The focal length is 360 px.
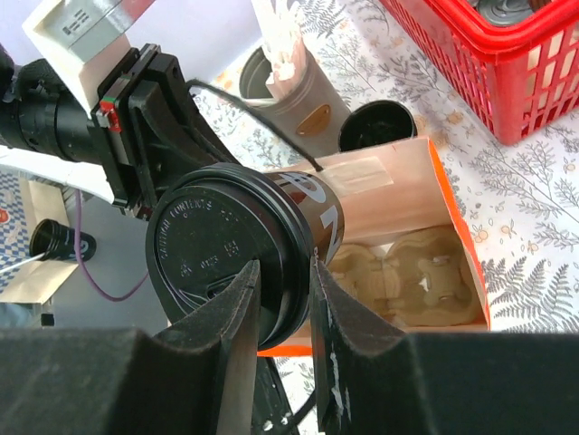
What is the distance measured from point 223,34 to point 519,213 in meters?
0.65

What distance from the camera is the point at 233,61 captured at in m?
0.79

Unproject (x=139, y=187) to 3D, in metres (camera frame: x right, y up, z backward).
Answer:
(-0.109, 0.025, -0.258)

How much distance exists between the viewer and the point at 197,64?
2.537 feet

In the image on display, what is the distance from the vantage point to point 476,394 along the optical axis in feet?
0.10

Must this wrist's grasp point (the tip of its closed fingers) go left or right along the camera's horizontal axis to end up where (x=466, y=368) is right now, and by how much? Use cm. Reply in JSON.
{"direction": "right", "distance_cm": 1.7}

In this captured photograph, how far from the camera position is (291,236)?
0.15m

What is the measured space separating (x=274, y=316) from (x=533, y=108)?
0.35 metres

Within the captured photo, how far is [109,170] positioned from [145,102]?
5.8cm

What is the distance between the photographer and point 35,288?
804mm

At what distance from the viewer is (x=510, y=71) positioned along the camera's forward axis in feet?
0.90

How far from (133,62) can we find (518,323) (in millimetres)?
435

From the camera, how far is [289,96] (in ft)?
1.40

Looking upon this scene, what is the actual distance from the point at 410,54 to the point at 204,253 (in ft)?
1.68

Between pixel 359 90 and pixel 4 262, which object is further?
pixel 4 262

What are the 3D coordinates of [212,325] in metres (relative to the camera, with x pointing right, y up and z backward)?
(-0.017, -0.023, -0.080)

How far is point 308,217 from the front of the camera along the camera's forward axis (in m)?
0.17

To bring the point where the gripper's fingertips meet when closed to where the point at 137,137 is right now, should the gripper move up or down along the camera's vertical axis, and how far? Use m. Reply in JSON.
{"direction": "up", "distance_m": 0.071}

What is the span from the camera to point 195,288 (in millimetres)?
167

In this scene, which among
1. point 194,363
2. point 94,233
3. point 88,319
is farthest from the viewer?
point 94,233

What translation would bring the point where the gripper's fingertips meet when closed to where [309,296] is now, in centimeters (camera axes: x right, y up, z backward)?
(1.0, -1.3, -0.3)

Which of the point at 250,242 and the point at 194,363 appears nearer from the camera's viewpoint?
the point at 194,363

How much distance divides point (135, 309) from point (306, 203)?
2.030 feet

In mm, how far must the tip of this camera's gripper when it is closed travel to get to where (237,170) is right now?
46

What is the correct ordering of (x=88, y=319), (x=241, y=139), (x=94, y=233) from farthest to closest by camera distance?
(x=94, y=233) → (x=88, y=319) → (x=241, y=139)

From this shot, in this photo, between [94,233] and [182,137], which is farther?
[94,233]

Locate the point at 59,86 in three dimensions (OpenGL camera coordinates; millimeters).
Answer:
(-147, 86, -225)
